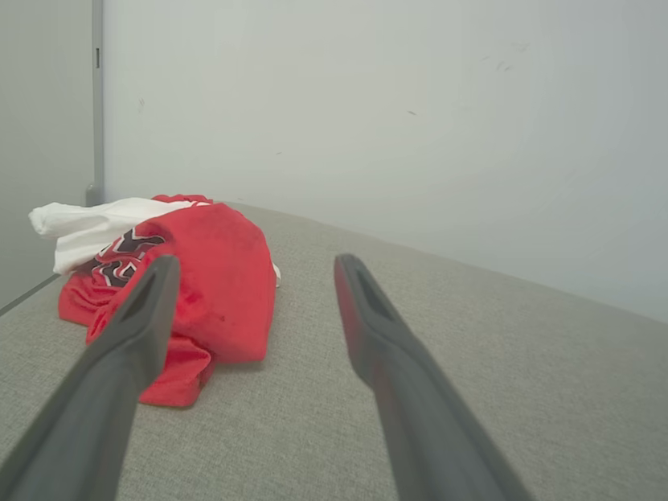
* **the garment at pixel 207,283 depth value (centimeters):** 26.6
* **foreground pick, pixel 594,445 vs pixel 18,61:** pixel 594,445
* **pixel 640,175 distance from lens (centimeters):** 64.9
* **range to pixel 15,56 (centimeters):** 53.2
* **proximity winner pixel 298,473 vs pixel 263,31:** pixel 298,473
